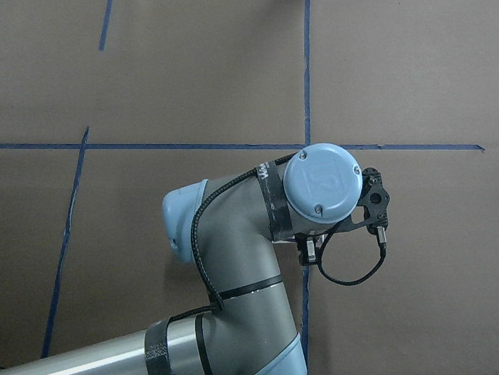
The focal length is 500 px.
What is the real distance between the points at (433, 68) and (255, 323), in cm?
68.2
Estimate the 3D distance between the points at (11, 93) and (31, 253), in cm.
32.6
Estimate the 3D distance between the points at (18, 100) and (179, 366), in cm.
72.0
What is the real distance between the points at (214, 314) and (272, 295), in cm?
6.2
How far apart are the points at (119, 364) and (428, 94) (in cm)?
71.2
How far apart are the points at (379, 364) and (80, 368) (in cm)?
44.2
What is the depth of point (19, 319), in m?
0.788
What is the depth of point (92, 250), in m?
0.825
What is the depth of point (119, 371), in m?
0.470
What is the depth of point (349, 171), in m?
0.470
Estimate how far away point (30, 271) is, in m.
0.817
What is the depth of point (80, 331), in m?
0.781
